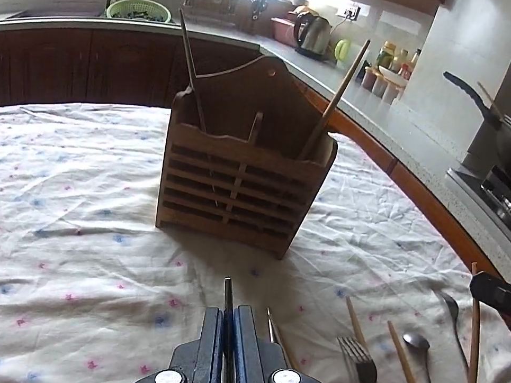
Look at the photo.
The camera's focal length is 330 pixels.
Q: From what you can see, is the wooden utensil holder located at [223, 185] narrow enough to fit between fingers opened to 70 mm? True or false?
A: false
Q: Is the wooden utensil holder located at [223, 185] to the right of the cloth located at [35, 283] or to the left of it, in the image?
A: right
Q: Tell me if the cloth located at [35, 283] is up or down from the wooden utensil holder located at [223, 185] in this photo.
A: down
